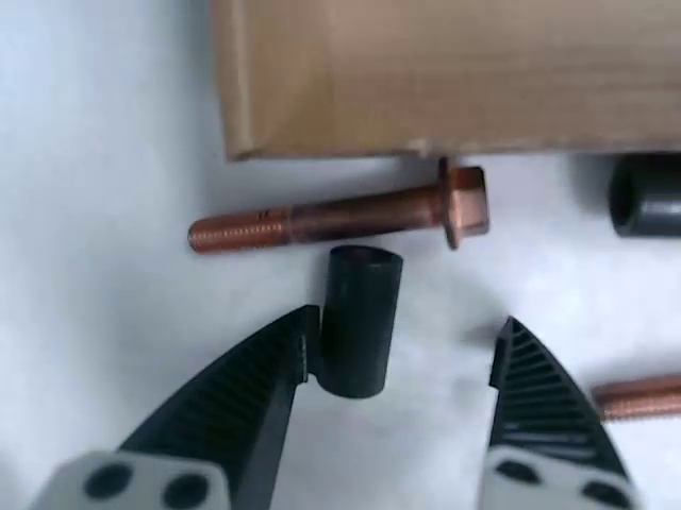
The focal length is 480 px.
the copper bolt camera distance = 11 centimeters
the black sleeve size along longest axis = 4 centimeters
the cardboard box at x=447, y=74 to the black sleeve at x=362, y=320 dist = 6 centimeters
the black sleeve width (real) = 2 centimeters
